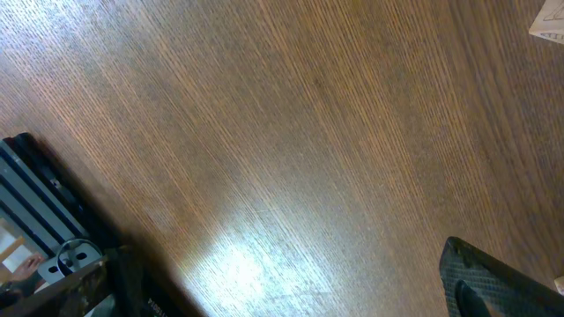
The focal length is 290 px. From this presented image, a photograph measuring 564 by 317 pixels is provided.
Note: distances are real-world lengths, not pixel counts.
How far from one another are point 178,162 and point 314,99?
4.82 inches

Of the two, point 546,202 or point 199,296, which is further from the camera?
point 199,296

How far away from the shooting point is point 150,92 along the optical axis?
218 mm

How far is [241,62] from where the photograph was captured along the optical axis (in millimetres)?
205

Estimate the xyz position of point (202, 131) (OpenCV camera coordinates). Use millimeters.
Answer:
(-64, -22, 227)

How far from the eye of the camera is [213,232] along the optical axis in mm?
262

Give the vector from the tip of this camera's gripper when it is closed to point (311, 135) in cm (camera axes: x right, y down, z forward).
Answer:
(2.3, -5.2, 12.6)

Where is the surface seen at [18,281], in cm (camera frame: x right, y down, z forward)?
(-24.6, 11.4, 26.5)

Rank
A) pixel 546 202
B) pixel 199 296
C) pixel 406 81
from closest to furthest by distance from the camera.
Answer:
pixel 406 81, pixel 546 202, pixel 199 296

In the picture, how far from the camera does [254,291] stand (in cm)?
28.4

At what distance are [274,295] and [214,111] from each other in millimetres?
190

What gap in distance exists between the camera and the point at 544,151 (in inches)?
8.38

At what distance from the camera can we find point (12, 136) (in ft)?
0.786

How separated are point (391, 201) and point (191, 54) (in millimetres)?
194

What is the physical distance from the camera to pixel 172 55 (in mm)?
207

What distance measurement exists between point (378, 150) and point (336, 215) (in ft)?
0.219

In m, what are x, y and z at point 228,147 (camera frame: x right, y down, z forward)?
(-0.043, -0.009, 0.230)

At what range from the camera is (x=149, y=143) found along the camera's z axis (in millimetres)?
234

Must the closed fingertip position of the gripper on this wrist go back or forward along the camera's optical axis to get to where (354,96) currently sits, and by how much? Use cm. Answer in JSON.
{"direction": "forward", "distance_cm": 11.3}

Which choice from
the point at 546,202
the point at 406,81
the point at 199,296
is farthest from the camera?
the point at 199,296

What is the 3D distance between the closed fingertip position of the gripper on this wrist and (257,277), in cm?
20.1

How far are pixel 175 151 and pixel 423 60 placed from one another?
199 millimetres

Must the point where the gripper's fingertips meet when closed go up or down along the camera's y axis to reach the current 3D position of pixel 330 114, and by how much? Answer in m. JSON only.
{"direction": "up", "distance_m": 0.067}

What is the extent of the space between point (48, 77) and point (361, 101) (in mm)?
240

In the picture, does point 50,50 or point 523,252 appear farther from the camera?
point 523,252

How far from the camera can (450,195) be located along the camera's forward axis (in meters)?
0.232
